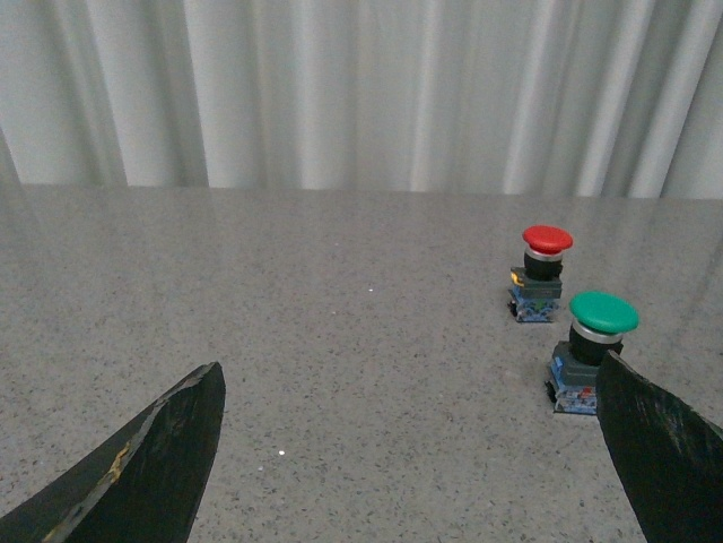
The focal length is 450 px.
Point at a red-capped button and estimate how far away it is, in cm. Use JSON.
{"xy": [548, 240], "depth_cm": 34.7}
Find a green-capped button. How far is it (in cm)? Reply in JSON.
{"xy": [601, 311], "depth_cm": 26.5}
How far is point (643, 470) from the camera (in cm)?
8.4
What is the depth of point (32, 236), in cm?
51.6
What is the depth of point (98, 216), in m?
0.573
